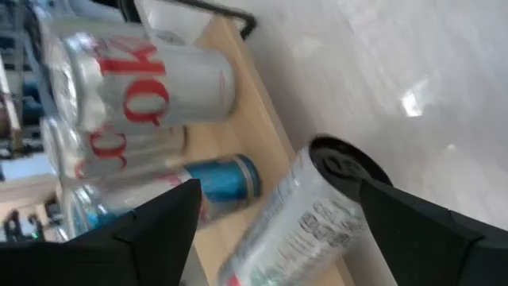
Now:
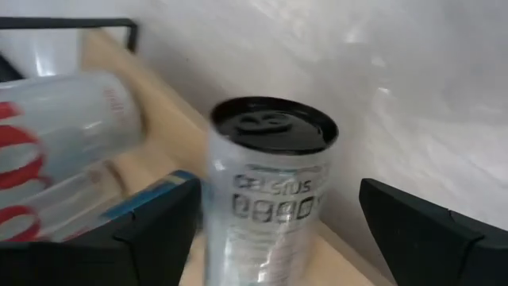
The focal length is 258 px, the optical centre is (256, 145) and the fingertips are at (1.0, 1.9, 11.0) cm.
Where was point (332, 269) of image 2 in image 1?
out of view
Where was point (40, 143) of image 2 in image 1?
[168, 101]
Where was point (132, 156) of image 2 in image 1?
[208, 127]
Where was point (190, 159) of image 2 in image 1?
[253, 149]
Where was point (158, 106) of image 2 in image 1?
[250, 99]
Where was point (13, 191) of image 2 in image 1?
[132, 124]
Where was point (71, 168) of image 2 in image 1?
[174, 125]
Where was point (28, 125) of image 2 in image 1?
[167, 85]
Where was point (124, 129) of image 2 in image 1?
[219, 108]
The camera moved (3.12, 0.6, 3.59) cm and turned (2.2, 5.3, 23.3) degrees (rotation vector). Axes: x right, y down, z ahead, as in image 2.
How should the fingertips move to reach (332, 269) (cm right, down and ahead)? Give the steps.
Match in image 1: out of view, so can't triangulate
Estimated depth ≈ 15.1 cm
Right of the camera = (x − centre x) × depth / focal length = (332 − 256) × 15.1 / 258 = 4.4 cm
Down from the camera = (y − centre y) × depth / focal length = (269 − 145) × 15.1 / 258 = 7.3 cm
Offset = (right, down, depth) − fingertips = (4.4, 7.3, 15.1) − (1.0, 1.9, 11.0) = (3.4, 5.4, 4.1) cm
Between the fingers? no
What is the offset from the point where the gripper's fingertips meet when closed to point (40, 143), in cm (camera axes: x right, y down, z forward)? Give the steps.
Match in image 1: (168, 101)
Lens distortion: small
With the camera's turn undone = (168, 101) rotated by (-2.2, -5.3, -23.3) degrees = (133, 154)
Shift in x = 133 − 40 = 93 px
Pixels from centre = 133 − 256 = -123 px
Depth = (focal length × move right − pixels from centre × move ahead) / shift = (258 × 3.12 − (-123) × 3.59) / 93 = (804.96 − (-441.57)) / 93 = 1246.53 / 93 = 13.4 cm
Right of the camera ≈ -11.4 cm
Down from the camera ≈ -0.1 cm
Offset = (right, down, depth) − fingertips = (-11.4, -0.1, 13.4) − (1.0, 1.9, 11.0) = (-12.4, -2.0, 2.4) cm
Between the fingers? no
